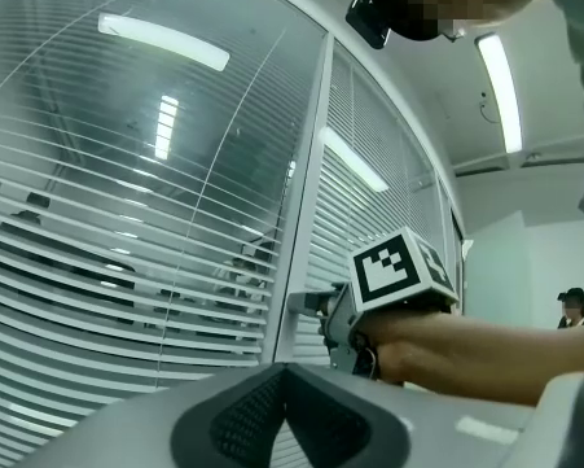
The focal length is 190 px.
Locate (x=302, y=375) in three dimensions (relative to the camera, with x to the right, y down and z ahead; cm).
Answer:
(0.5, 6.8, 7.9)

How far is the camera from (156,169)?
0.244 metres

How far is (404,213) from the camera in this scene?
79.6 cm

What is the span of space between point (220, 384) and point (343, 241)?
426 mm

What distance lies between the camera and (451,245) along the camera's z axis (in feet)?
4.769

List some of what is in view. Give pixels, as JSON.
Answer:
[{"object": "person", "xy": [572, 309]}]

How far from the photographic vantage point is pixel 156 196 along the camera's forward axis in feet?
0.776

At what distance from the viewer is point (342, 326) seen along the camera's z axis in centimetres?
15.8

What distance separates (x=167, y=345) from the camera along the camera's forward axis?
20.2cm

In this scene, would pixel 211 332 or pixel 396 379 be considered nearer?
pixel 396 379

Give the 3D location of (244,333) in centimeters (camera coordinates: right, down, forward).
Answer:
(-7.4, 15.0, 26.5)

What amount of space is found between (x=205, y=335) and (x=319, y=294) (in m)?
0.173

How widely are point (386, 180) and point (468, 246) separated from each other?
260.4 centimetres

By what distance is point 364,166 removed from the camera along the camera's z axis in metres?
0.631

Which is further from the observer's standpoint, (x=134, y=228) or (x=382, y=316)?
(x=134, y=228)

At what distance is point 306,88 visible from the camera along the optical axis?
513 millimetres

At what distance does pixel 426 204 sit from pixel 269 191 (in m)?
1.164

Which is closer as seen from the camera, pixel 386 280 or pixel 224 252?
pixel 386 280
